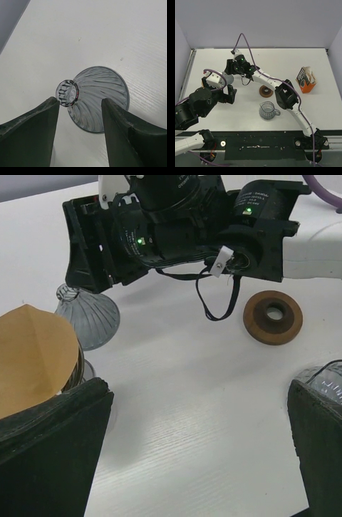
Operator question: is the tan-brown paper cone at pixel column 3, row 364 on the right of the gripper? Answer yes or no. No.
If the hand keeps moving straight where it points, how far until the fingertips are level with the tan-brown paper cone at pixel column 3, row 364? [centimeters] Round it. 8 cm.
